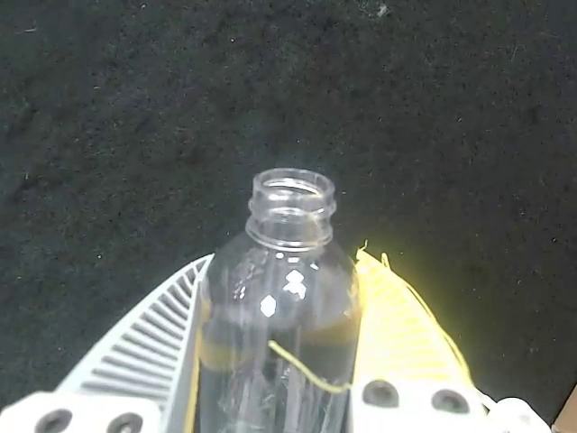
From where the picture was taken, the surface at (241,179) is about 7.8 inches away.
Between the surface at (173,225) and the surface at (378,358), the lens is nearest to the surface at (378,358).
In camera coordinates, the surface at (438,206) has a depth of 8.4 inches.
